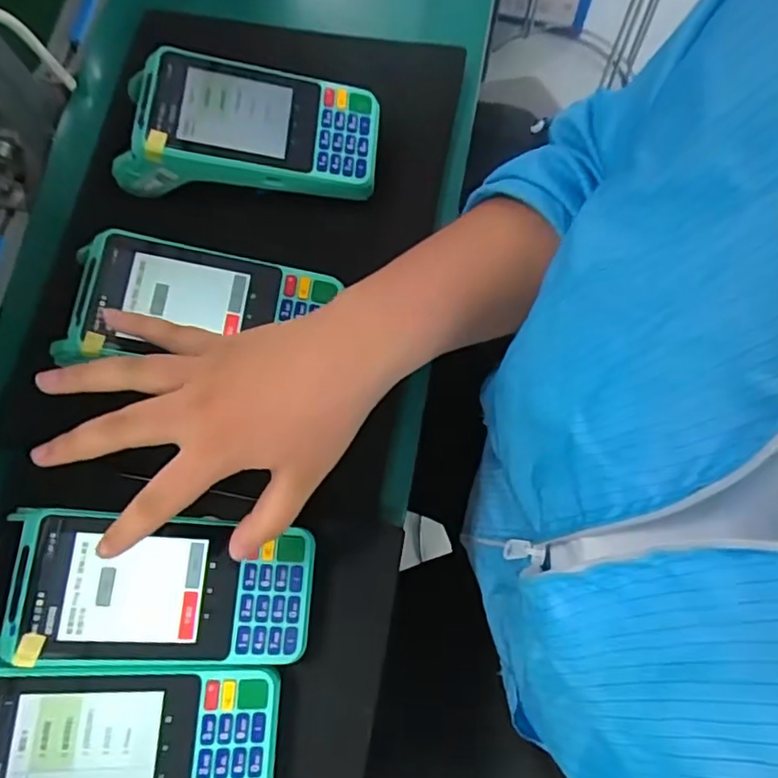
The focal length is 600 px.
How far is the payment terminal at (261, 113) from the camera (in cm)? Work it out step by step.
Opposite edges: (133, 119), (377, 141)
Actual size ~ 15.8 cm
Apparent size = sqrt((377 - 133)**2 + (141 - 119)**2) = 245 px
Depth = focal length * actual size / apparent size = 600 * 15.8 / 245 = 38.7 cm
